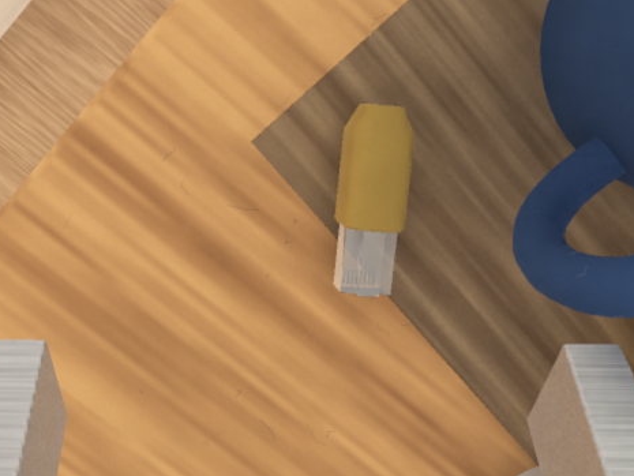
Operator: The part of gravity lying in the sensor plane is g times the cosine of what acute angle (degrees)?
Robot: 73
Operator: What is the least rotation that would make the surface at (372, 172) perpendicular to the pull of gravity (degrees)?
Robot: 2
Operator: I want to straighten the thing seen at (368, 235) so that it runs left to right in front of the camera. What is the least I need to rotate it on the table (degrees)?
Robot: 84
